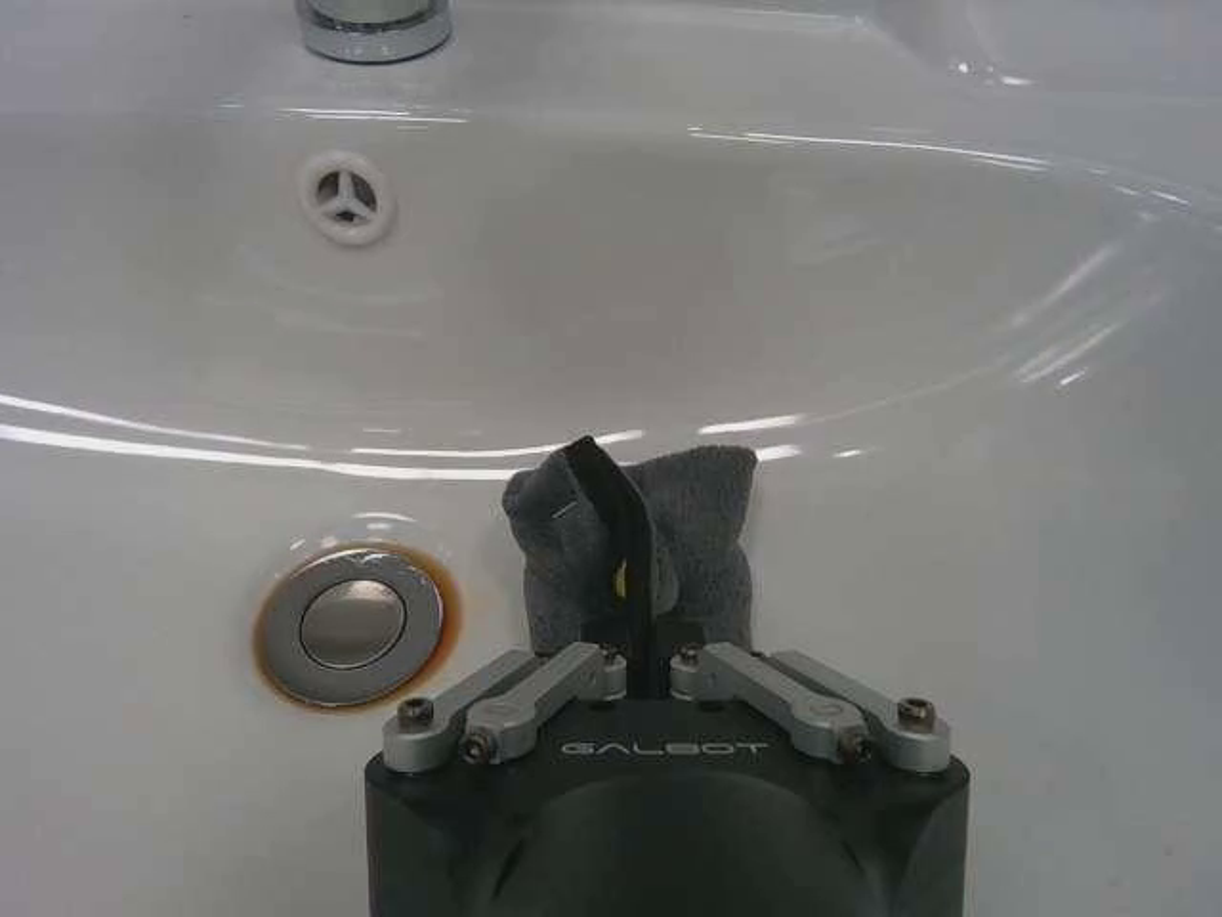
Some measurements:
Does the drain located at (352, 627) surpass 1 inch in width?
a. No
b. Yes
b. Yes
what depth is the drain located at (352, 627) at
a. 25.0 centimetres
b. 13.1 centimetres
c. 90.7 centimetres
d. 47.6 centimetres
a. 25.0 centimetres
